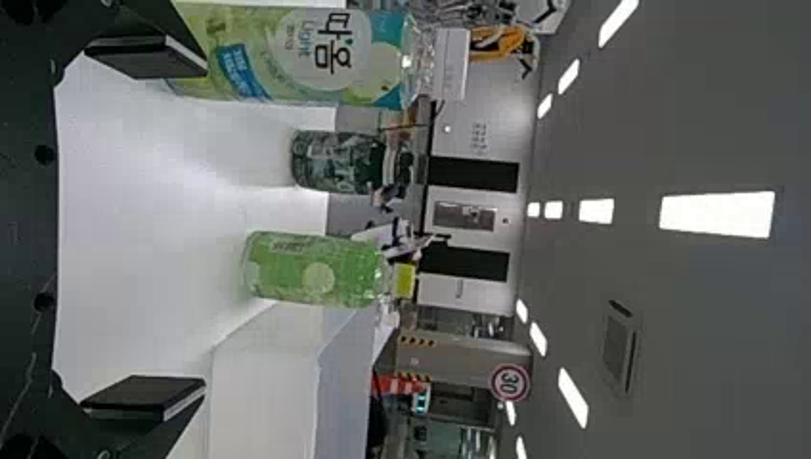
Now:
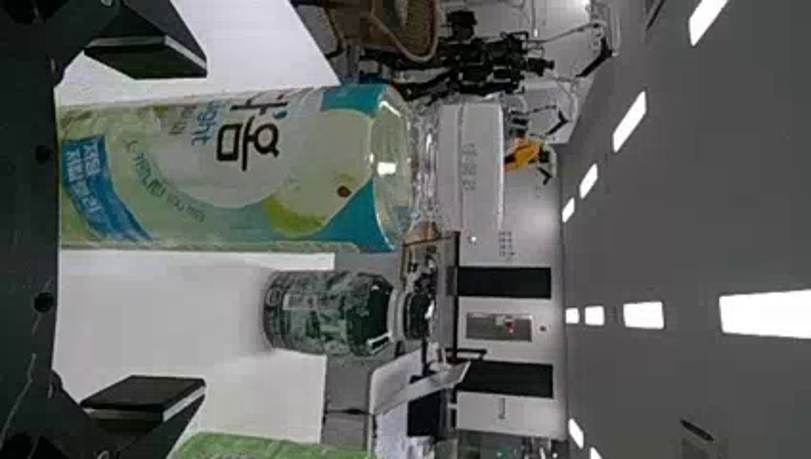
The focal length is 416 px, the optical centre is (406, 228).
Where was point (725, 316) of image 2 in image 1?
[664, 214]
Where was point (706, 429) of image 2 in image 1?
[628, 307]
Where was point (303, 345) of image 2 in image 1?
[320, 184]
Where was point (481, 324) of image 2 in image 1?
[447, 212]
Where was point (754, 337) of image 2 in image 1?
[683, 233]
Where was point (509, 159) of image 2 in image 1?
[493, 47]
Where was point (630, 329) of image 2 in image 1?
[582, 223]
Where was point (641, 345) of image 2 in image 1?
[589, 237]
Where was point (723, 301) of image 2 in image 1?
[666, 200]
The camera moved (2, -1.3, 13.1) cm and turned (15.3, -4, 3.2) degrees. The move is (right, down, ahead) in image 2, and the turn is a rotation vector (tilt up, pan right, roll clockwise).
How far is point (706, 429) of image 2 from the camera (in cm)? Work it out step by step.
Same point in image 1: (628, 307)
Lens distortion: small
Without the rotation = (628, 307) rotated by (-15.3, 4, -3.2) degrees = (698, 422)
Disparity in x = 698 - 706 = -8 px, too small to triangulate
Estimated depth ~ 325.3 cm
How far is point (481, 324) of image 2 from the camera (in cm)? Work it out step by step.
Same point in image 1: (447, 212)
Lens distortion: small
Without the rotation = (447, 212) rotated by (-15.3, 4, -3.2) degrees = (480, 322)
Disparity in y = 322 - 324 = -2 px, too small to triangulate
Estimated depth ~ 854.9 cm
